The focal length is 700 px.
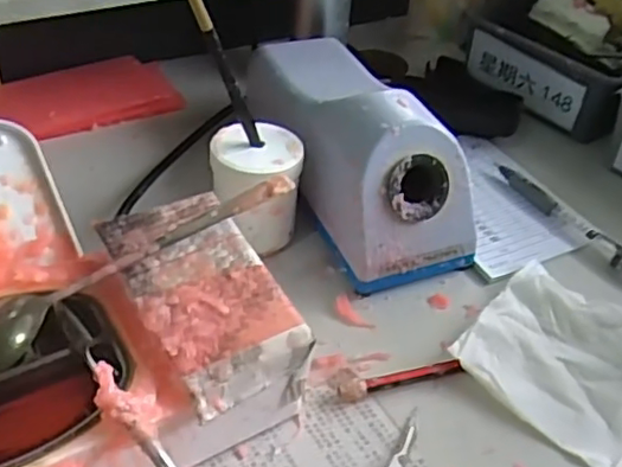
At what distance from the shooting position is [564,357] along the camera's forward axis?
40.1cm

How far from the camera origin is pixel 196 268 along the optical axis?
0.348 metres

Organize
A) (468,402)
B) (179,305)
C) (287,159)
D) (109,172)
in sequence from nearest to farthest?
1. (179,305)
2. (468,402)
3. (287,159)
4. (109,172)

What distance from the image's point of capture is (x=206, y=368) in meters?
0.308

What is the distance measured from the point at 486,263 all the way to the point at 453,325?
0.200 feet

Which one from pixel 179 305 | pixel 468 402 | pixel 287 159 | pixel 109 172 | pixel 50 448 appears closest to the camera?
pixel 50 448

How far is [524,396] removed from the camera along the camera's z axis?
377mm

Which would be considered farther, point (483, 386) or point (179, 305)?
point (483, 386)

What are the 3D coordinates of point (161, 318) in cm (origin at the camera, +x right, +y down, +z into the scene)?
(-6.8, 3.9, 32.2)

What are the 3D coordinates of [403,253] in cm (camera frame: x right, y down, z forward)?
(5.7, 1.2, 42.6)

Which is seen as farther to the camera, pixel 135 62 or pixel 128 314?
pixel 135 62

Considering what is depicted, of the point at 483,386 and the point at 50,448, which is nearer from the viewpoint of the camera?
the point at 50,448

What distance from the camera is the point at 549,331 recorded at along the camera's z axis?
41.6cm

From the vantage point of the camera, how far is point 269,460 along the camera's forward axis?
34.4cm

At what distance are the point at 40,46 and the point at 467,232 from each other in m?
0.401

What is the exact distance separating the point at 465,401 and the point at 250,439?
0.117 m

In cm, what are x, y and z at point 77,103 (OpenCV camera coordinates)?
(-19.0, -10.6, 57.4)

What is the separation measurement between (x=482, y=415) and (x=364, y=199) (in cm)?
13.8

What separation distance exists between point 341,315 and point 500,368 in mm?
96

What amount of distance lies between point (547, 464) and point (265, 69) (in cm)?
33.7

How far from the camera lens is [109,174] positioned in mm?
517

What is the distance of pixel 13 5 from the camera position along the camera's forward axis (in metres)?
0.417

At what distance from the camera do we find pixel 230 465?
13.42 inches
